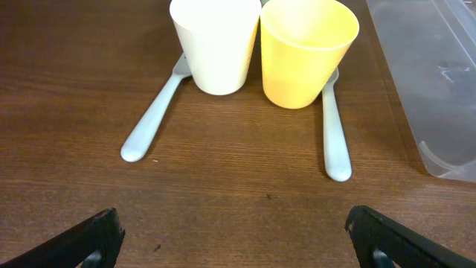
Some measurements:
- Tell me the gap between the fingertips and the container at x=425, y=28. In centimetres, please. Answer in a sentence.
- The distance separating the container at x=425, y=28 from the fingertips is 38.3 cm.
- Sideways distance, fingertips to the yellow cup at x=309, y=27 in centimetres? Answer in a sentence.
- The lateral move that lines the hand up with the yellow cup at x=309, y=27 is 6.6 cm to the right.
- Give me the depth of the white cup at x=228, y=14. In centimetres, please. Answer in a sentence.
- From the look of it, the white cup at x=228, y=14 is 22.0 cm from the camera.
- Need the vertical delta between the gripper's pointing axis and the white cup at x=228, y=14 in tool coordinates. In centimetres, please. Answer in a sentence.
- The gripper-frame vertical offset from the gripper line to the white cup at x=228, y=14 comes out to 7.4 cm up.
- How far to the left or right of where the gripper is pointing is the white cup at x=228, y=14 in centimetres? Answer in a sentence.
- The off-center distance of the white cup at x=228, y=14 from the gripper centerline is 0.9 cm to the left.
